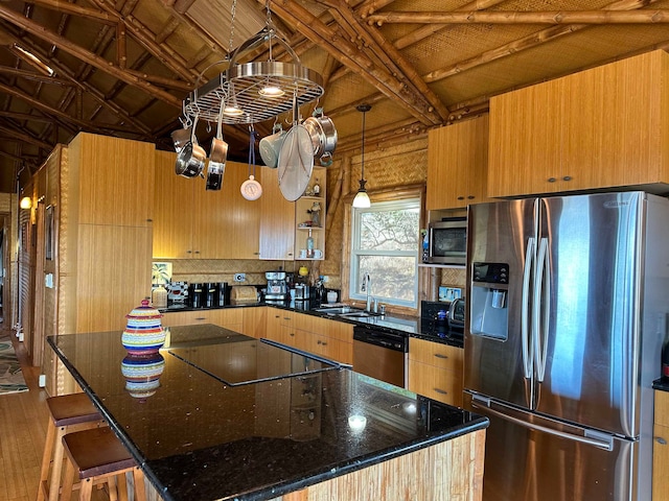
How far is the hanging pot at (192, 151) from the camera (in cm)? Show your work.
Endpoints: (194, 118), (189, 178)
Actual size: about 28.6 cm
Size in the image = sqrt((194 - 189)^2 + (178 - 118)^2) = 60 px
Focal length: about 470 px
Depth = focal length * actual size / size in the image = 470 * 28.6 / 60 = 224.0 cm
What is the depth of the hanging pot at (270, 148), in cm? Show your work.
Endpoints: (278, 122), (267, 166)
Actual size: about 21.9 cm
Size in the image = sqrt((278 - 267)^2 + (166 - 122)^2) = 45 px
Depth = focal length * actual size / size in the image = 470 * 21.9 / 45 = 228.7 cm
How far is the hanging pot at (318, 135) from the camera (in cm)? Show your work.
Endpoints: (314, 111), (330, 156)
Actual size: about 21.7 cm
Size in the image = sqrt((330 - 314)^2 + (156 - 111)^2) = 48 px
Depth = focal length * actual size / size in the image = 470 * 21.7 / 48 = 212.5 cm
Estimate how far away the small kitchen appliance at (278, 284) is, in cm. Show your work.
Endpoints: (277, 270), (277, 301)
Actual size: about 36.8 cm
Size in the image = 301 - 270 = 31 px
Depth = focal length * actual size / size in the image = 470 * 36.8 / 31 = 557.9 cm
